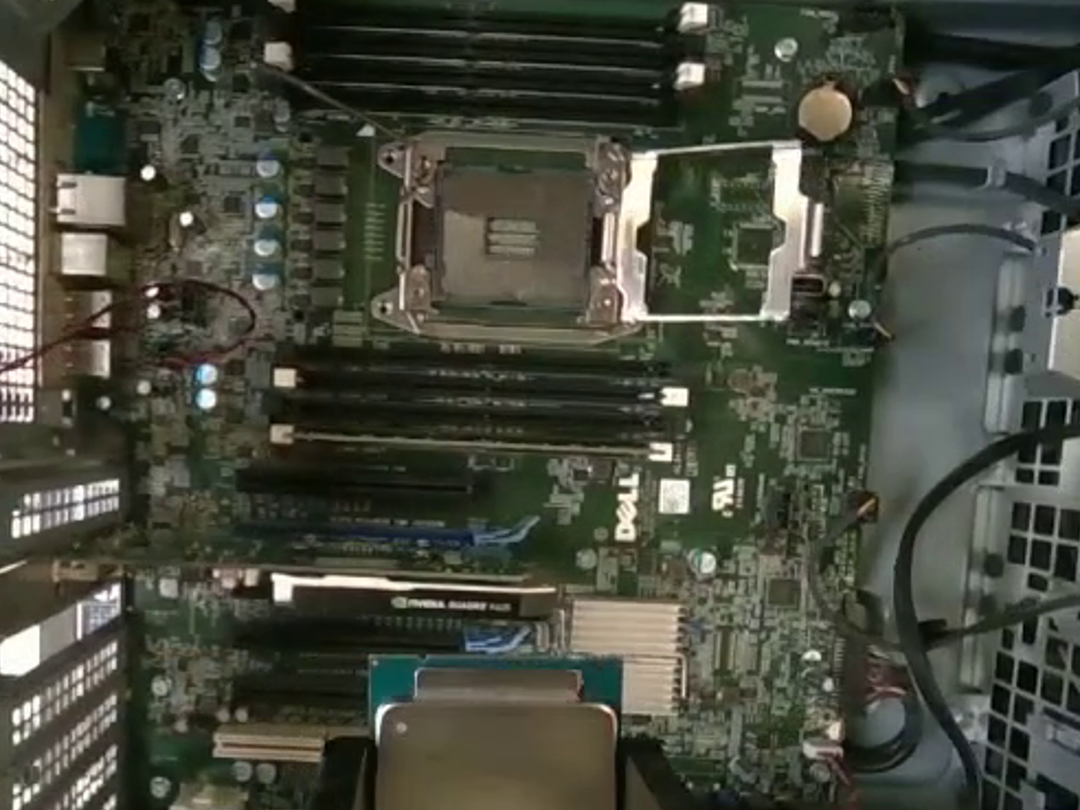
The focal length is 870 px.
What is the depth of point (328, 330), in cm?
32.9
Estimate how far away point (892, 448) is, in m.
0.351
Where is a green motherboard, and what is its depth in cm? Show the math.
Pixel: (549, 246)
Edge pixels: (126, 392), (870, 392)
Apparent size = 870 - 126 = 744 px
Actual size ≈ 28.6 cm
Distance = focal length · actual size / apparent size = 870 · 28.6 / 744 = 33.4 cm
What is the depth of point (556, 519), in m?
0.337
